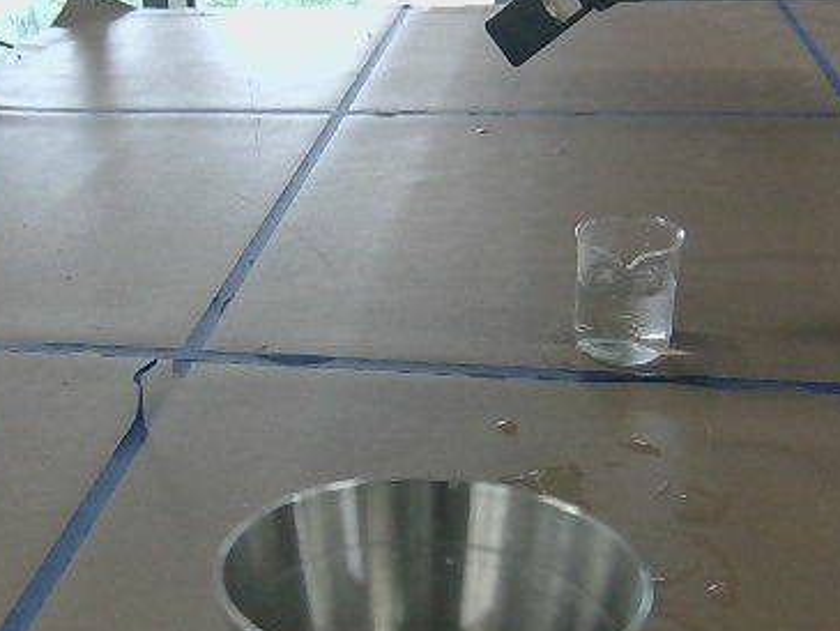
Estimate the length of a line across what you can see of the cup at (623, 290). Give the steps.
Real size ≈ 4.5 cm
Opposite edges: (576, 289), (675, 292)
Size in the image = √((675 − 576)² + (292 − 289)²) = 99 px
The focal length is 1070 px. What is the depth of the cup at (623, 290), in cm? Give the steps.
Depth = focal length × real size ÷ size in the image = 1070 × 4.5 ÷ 99 = 48.6 cm
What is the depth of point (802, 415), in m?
0.467
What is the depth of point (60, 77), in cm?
102.9
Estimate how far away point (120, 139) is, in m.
0.853
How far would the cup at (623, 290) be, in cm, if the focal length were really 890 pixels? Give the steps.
Depth = focal length × real size ÷ size in the image = 890 × 4.5 ÷ 99 = 40.5 cm
